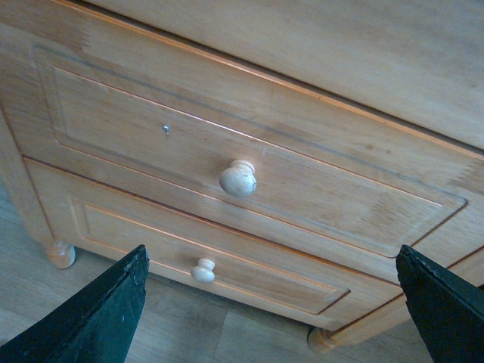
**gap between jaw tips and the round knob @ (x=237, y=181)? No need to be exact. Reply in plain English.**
Measured from the fingertips, the round knob @ (x=237, y=181) is 4 in away.

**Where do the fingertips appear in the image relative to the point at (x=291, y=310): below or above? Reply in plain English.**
In the image, the fingertips are above the point at (x=291, y=310).

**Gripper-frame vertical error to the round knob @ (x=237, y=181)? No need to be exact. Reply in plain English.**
For the arm to point straight at the round knob @ (x=237, y=181), its up/down shift in the end effector's frame is 1 in down.

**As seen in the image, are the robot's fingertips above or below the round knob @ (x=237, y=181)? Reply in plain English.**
The robot's fingertips appear below the round knob @ (x=237, y=181) in the image.

